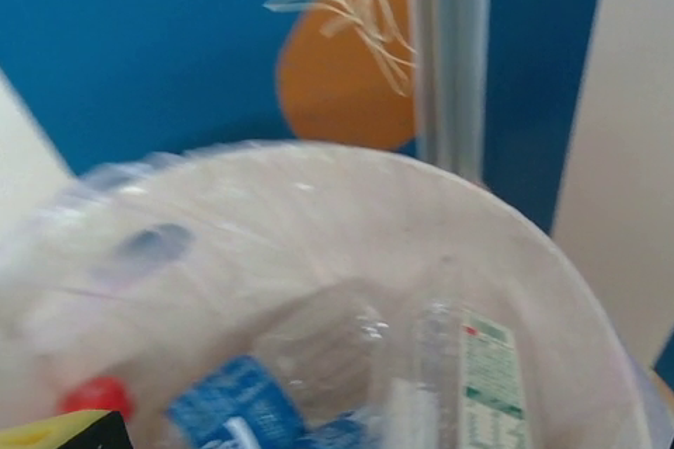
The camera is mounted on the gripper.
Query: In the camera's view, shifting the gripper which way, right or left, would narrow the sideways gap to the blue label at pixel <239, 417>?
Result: left
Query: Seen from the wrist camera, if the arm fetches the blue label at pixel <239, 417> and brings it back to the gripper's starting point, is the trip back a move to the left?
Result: no
